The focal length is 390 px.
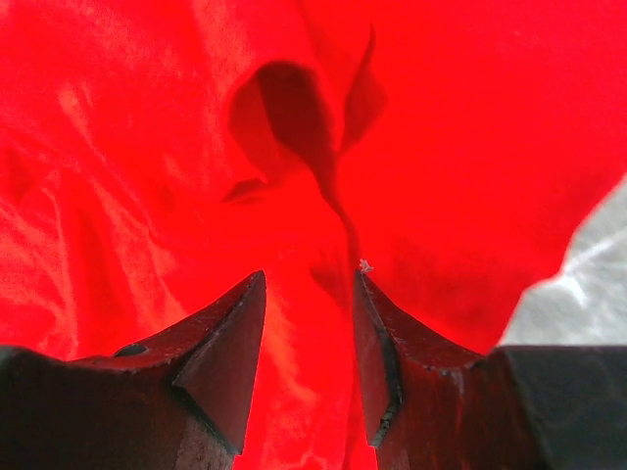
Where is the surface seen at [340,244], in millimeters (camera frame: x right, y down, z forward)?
(8, 5, 169)

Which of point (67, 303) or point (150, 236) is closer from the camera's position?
point (150, 236)

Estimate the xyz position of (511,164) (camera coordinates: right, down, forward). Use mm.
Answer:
(74, -26, 148)

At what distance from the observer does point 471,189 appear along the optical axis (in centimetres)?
15.4

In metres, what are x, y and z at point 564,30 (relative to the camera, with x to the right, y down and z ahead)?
(0.083, -0.069, 0.130)

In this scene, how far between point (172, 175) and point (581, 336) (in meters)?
0.196

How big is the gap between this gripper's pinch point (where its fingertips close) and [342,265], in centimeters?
2.8

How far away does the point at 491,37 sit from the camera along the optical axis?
0.134m

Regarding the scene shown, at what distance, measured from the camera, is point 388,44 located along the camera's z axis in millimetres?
139

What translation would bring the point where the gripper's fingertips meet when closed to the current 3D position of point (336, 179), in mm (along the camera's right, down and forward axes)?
(12, -41, 12)

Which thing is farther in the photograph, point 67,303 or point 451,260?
point 67,303

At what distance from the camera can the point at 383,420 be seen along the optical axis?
2.96 inches

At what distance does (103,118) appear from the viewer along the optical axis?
0.506 ft

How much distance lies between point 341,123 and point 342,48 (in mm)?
27

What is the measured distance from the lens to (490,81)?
13.8cm

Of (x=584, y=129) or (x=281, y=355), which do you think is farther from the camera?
(x=281, y=355)

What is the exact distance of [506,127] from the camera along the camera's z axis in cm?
14.3

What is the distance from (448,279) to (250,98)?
0.113 meters

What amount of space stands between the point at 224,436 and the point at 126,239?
127 mm

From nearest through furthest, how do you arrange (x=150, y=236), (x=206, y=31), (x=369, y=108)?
1. (x=206, y=31)
2. (x=369, y=108)
3. (x=150, y=236)

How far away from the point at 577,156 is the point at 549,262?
0.045 metres

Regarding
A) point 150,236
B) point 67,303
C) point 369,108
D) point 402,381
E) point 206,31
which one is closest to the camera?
point 402,381

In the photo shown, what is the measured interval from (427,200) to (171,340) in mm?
114

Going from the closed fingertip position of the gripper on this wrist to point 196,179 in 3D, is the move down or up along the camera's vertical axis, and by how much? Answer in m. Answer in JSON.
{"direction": "up", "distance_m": 0.040}

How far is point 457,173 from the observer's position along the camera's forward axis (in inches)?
6.00

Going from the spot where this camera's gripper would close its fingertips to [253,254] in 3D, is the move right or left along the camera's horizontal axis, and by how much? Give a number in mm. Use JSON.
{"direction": "left", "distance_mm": 25}

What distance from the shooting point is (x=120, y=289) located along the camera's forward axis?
0.647 feet
